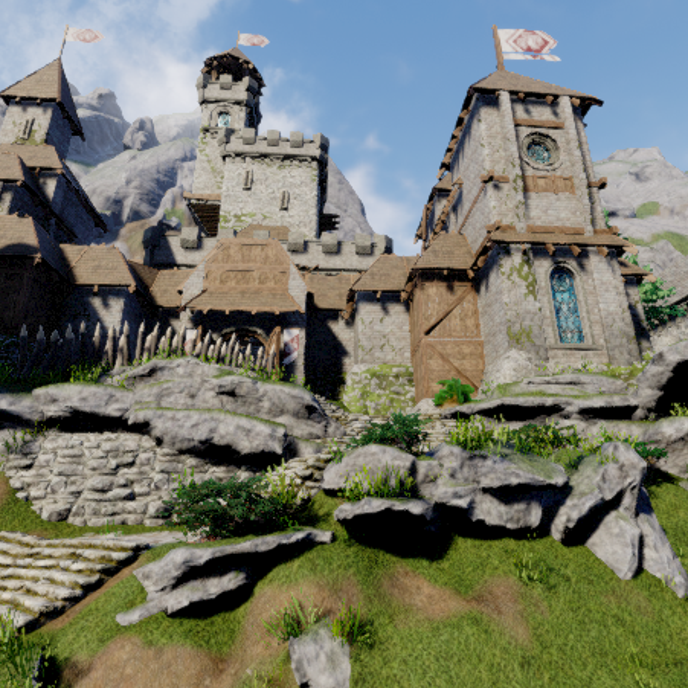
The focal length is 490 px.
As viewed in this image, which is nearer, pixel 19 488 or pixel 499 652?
pixel 499 652

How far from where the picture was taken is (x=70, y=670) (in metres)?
8.56

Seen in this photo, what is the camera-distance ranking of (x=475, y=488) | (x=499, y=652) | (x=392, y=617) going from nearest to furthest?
(x=499, y=652), (x=392, y=617), (x=475, y=488)

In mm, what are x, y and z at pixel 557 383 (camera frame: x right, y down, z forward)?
(8233, 1479, 18091)

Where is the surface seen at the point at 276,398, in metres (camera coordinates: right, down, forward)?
(-2.24, 1.83, 17.58)

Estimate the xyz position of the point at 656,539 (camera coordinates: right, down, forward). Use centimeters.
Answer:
(691, 427, 1043)

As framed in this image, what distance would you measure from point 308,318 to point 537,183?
15.0 m

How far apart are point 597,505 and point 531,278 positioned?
12.6m

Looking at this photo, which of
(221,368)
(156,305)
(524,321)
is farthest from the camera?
(156,305)

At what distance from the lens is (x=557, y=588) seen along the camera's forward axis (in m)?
9.71

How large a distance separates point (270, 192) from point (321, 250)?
40.1ft

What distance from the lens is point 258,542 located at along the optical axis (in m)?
9.69

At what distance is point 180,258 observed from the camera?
4310 cm

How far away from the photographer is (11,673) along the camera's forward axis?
8.16 meters

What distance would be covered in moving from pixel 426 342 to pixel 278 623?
1581 centimetres

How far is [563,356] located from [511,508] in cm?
1132

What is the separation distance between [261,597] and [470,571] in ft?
13.7

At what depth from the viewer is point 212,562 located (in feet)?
30.7

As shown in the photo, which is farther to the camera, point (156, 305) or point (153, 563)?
point (156, 305)

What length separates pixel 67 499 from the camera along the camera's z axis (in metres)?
15.3

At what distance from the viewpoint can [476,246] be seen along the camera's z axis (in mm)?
24644

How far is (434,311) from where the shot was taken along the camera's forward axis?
23778mm
